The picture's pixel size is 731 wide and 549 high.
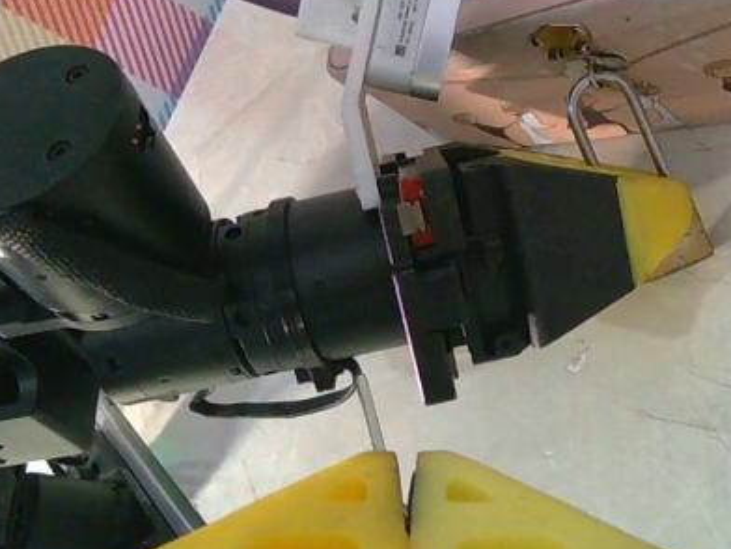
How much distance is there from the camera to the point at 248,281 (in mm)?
224

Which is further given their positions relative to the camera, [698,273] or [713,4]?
[698,273]

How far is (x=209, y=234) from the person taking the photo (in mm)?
218

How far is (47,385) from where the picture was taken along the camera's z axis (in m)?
0.230

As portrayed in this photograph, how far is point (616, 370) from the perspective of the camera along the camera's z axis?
263 millimetres

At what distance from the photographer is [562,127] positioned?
29.7 centimetres

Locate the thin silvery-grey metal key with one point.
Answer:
(372,422)

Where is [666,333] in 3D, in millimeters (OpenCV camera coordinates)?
(105, 20, 253)

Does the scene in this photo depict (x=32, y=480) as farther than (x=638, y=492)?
Yes

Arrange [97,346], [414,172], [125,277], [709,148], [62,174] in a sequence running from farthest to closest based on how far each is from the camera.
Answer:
1. [709,148]
2. [97,346]
3. [414,172]
4. [125,277]
5. [62,174]

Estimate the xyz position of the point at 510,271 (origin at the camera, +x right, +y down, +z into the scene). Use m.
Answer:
(0.044, -0.001, 0.220)

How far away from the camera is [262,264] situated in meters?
0.224

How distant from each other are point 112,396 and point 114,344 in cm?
2.2

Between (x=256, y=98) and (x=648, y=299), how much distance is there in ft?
1.248

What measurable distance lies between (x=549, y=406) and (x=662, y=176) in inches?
3.89

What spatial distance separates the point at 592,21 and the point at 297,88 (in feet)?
1.074

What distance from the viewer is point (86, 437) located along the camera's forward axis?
0.248m

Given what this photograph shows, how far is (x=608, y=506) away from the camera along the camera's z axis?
249 mm
